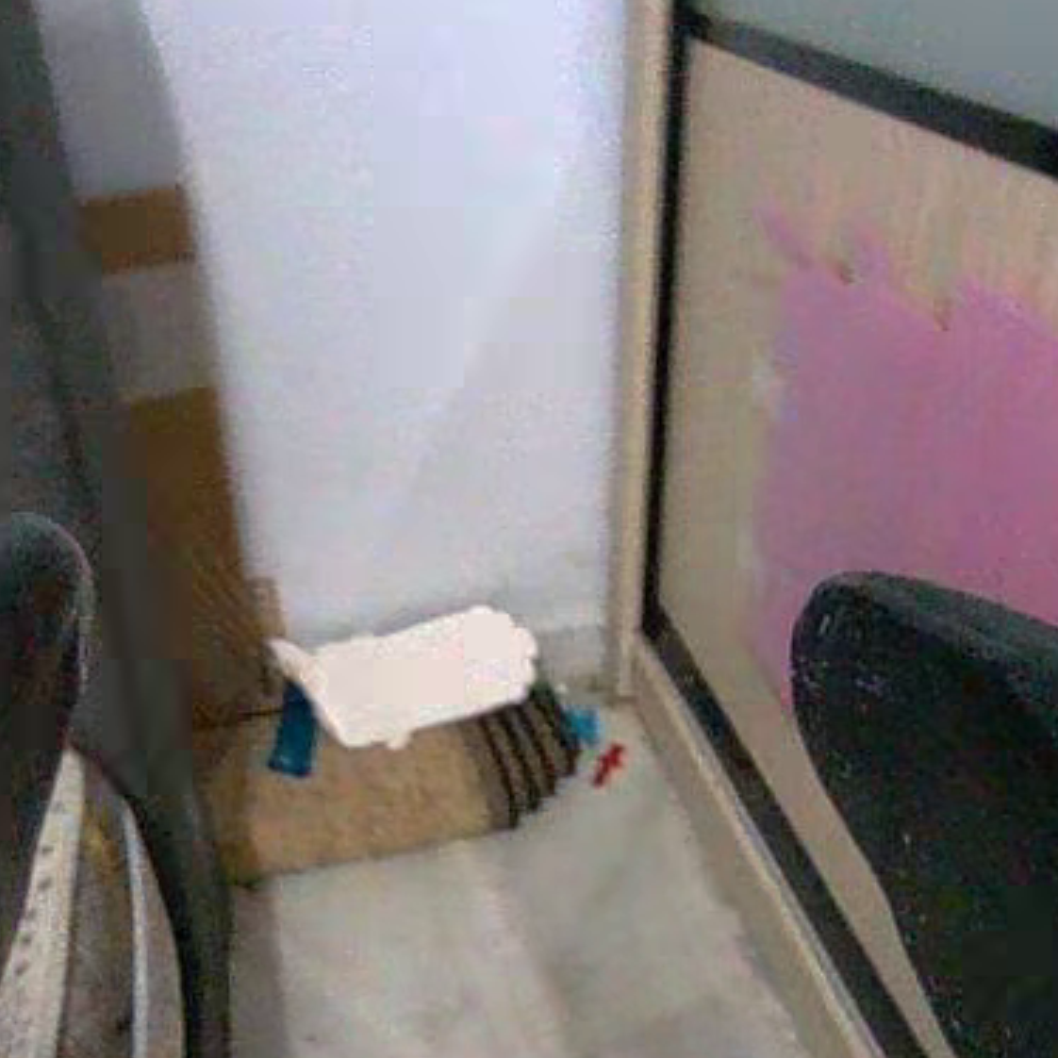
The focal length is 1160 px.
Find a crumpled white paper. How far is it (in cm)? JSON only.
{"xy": [408, 677], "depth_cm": 112.9}
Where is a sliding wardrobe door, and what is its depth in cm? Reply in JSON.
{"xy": [968, 411], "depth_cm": 61.0}
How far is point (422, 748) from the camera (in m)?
1.088
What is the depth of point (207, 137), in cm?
93.4
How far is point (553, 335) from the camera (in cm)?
108.2
